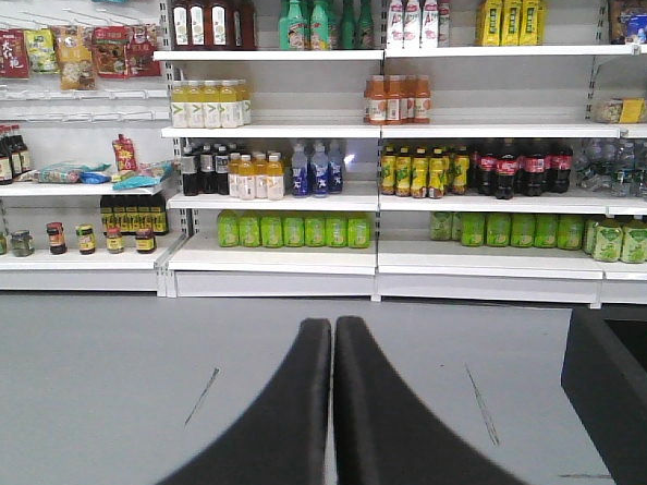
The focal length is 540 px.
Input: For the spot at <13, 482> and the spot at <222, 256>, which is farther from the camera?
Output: the spot at <222, 256>
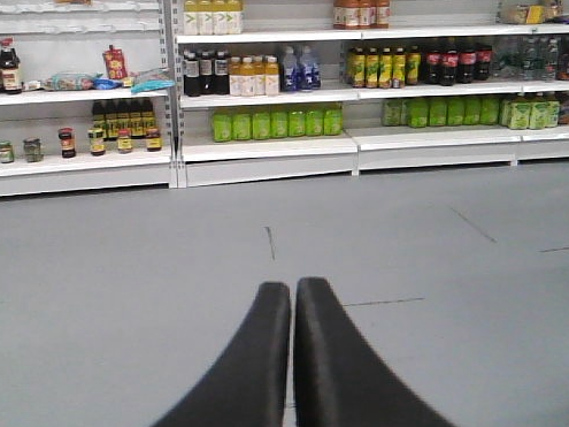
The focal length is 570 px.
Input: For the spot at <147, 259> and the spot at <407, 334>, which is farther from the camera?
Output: the spot at <147, 259>
